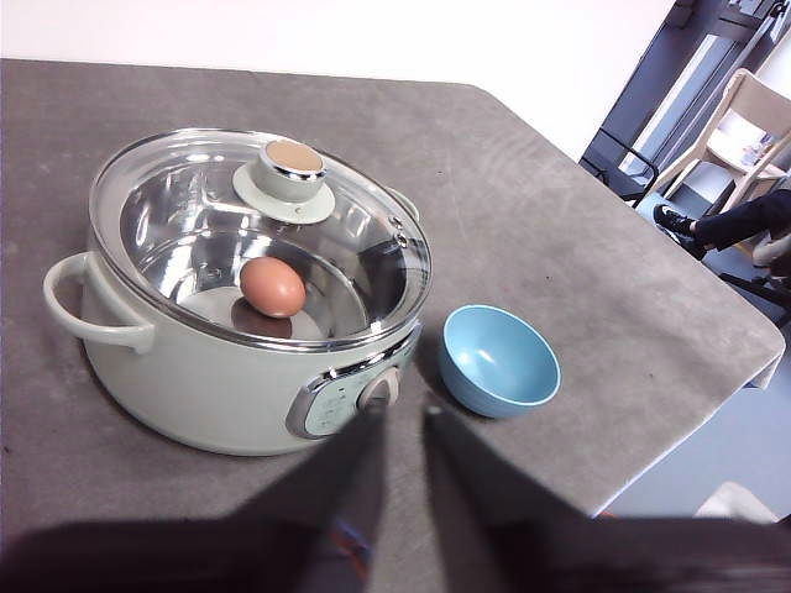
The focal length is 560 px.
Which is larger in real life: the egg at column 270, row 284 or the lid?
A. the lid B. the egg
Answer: A
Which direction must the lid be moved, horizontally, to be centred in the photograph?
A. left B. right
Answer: B
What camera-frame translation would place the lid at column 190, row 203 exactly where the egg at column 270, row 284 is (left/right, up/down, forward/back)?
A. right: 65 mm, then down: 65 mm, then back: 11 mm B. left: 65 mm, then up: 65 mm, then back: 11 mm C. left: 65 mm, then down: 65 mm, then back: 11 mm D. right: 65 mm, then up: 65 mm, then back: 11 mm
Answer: A
